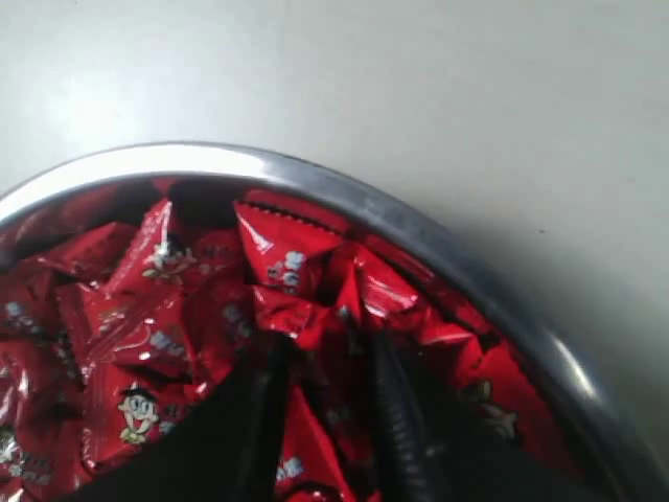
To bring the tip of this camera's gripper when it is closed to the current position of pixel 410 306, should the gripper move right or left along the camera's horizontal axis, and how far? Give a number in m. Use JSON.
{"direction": "right", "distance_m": 0.018}

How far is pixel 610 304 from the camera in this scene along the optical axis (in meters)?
0.124

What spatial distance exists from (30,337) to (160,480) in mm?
116

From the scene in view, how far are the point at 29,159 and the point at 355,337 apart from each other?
5.51 inches

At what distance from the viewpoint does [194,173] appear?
0.404 feet

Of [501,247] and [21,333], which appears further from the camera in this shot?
[21,333]

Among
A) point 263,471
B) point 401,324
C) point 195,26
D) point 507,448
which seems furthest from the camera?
point 195,26

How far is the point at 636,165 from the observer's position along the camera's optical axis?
0.123 meters

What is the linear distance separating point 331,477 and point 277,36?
0.407ft

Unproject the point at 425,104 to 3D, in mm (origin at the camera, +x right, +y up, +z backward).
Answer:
(25, 34, -140)

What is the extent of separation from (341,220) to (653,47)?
0.278 feet

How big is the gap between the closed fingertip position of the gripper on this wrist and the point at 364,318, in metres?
0.014

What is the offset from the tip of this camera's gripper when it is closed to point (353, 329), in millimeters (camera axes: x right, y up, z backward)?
(6, 8, -3)

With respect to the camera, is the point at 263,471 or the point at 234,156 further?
the point at 234,156

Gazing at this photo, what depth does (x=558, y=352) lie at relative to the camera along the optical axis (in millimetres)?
95

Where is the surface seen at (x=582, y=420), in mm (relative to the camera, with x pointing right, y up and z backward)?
(45, -34, -93)

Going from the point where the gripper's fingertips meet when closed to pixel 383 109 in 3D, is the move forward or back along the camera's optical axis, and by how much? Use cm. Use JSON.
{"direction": "forward", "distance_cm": 2.4}

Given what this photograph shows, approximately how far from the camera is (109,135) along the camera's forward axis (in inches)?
6.90

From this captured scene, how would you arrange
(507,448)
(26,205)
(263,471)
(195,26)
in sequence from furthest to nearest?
(195,26)
(26,205)
(263,471)
(507,448)

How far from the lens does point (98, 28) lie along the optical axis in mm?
178

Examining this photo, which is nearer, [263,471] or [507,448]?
[507,448]

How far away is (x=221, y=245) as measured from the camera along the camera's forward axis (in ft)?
0.449

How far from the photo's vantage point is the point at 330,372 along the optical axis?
12.4 centimetres

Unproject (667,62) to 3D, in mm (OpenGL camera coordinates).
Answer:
(78, 39, -122)

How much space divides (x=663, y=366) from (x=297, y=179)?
0.311 ft

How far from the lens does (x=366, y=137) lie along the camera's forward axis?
5.73 inches

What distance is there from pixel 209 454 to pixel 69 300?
0.097m
